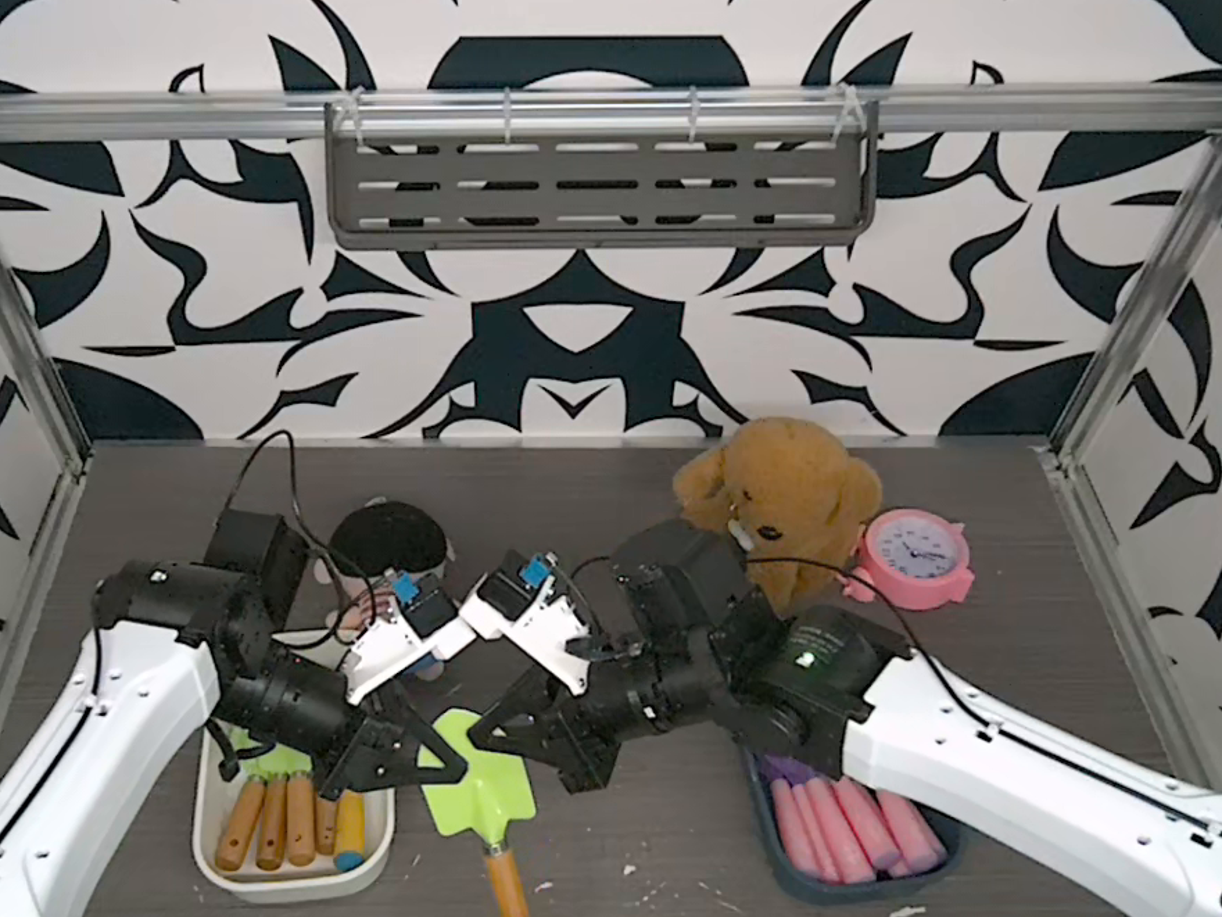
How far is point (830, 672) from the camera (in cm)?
55.2
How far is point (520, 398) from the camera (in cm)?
122.8
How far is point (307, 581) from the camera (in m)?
0.709
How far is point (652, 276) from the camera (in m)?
1.109
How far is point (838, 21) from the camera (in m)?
0.903
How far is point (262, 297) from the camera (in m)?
1.111
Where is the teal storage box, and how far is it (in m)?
(891, 887), 0.873 m
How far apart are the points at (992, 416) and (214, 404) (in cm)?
91.7
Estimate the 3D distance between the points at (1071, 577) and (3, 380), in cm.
116.7
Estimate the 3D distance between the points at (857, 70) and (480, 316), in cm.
43.8
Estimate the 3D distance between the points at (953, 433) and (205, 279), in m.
0.876
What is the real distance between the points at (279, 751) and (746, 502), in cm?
49.6
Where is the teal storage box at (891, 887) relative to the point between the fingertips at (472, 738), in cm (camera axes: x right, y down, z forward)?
33.9, 15.1, 15.5
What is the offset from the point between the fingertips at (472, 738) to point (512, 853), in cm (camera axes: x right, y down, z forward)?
2.7, 8.7, 2.9
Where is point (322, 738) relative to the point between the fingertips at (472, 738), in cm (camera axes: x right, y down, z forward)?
-9.2, -0.9, -5.3
